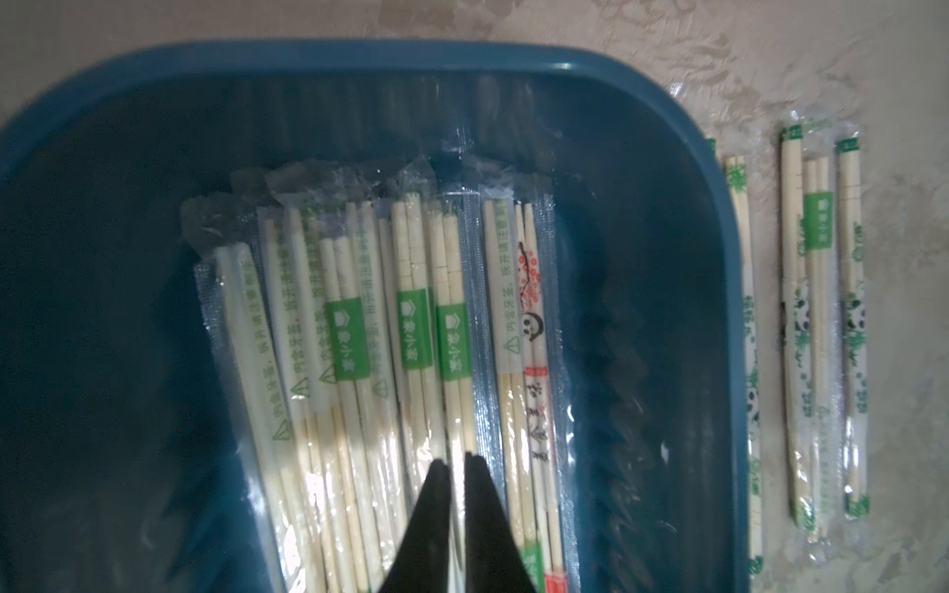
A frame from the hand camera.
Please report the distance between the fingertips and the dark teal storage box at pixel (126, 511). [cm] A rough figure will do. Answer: 9 cm
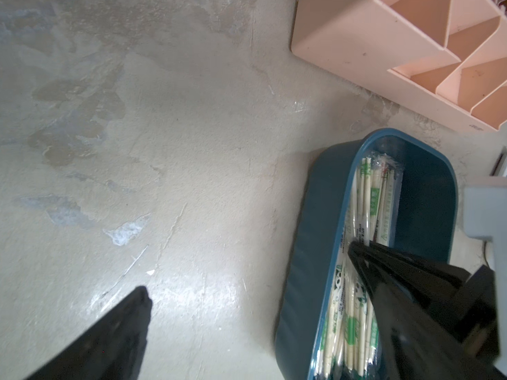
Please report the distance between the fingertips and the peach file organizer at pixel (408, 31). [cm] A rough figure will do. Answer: 18 cm
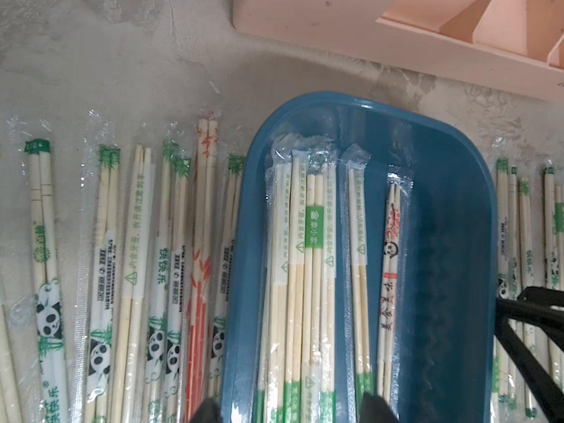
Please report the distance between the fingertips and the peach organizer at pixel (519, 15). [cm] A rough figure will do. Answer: 33 cm
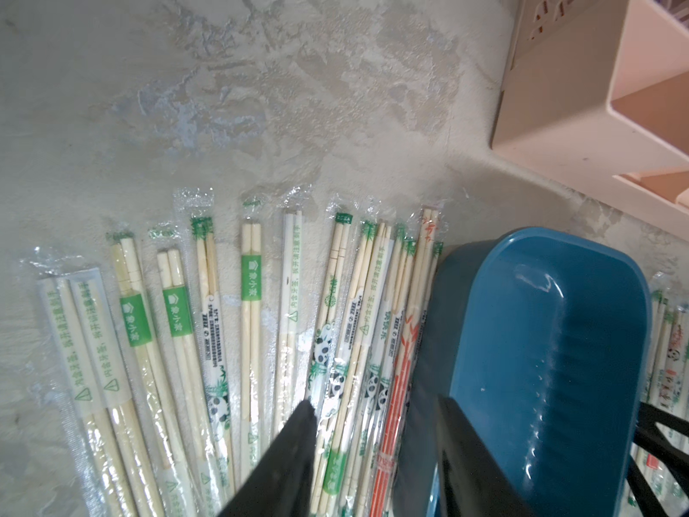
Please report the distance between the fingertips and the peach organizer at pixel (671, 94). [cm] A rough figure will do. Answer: 26 cm
